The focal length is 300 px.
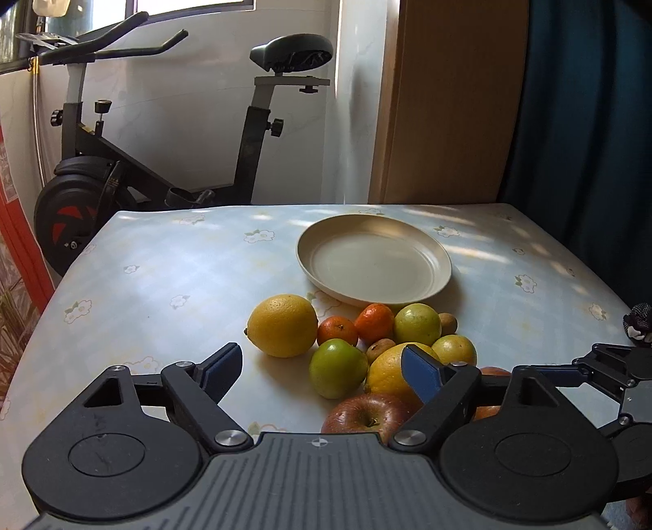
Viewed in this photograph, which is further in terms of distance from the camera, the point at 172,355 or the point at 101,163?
the point at 101,163

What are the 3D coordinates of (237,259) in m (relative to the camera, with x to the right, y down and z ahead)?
(-0.110, -0.022, 0.394)

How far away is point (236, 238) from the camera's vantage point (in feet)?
1.426

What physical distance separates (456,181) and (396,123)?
197 mm

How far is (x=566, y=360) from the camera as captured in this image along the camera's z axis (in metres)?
0.261

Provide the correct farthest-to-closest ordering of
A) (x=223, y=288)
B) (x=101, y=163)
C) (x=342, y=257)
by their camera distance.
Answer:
(x=101, y=163)
(x=342, y=257)
(x=223, y=288)

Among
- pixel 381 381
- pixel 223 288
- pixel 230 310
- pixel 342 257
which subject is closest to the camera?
pixel 381 381

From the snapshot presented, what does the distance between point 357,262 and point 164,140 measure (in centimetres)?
96.9

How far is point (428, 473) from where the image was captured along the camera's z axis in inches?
1.89

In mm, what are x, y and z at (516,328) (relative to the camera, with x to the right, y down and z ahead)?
(237, 64, 308)

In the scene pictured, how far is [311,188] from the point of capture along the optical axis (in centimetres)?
119.0

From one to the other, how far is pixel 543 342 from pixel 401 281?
0.199 m

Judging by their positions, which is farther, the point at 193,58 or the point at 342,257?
the point at 193,58

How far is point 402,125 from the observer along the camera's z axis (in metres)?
0.504

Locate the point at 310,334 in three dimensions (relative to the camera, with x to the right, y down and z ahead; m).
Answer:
(-0.009, 0.050, 0.254)

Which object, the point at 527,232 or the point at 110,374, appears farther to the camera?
the point at 527,232

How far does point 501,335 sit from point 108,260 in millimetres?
543

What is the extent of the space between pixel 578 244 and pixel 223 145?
1143mm

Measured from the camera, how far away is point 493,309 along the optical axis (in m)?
0.335

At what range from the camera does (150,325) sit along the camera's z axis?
0.288 metres

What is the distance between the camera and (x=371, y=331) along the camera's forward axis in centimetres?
27.3

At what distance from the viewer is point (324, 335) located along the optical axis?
10.42 inches

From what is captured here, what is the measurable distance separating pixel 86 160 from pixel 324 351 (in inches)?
35.92
